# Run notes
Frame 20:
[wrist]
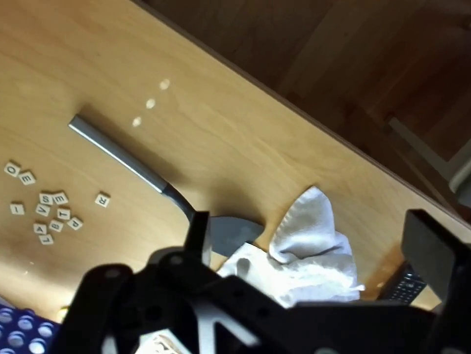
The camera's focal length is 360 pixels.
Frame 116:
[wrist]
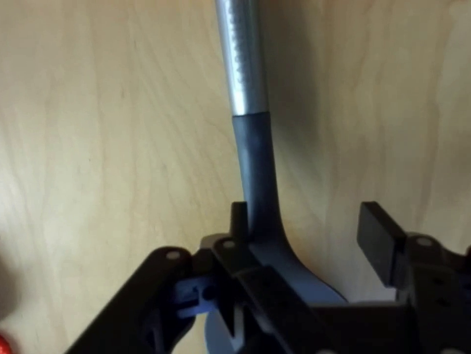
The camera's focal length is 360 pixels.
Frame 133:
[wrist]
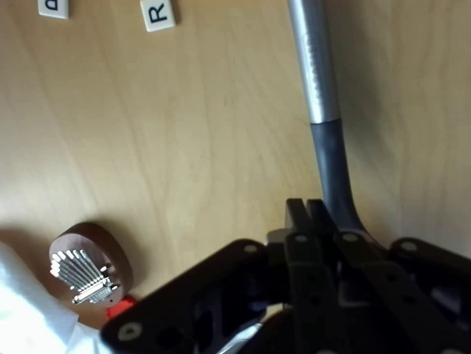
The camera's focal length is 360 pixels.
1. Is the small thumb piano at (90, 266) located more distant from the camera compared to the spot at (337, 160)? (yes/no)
yes
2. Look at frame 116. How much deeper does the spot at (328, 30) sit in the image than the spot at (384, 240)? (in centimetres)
3.4 cm
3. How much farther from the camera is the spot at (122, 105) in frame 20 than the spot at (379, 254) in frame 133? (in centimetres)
37.6 cm
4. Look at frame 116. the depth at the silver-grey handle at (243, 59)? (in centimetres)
15.3 cm
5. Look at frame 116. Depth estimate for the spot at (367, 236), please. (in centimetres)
15.6 cm
